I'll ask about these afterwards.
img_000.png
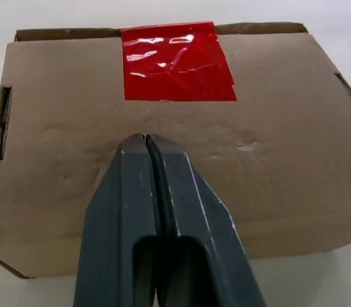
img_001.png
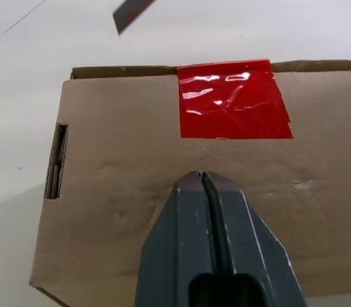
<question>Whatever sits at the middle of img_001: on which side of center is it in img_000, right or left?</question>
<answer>left</answer>
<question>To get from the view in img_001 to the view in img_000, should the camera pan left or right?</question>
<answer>right</answer>
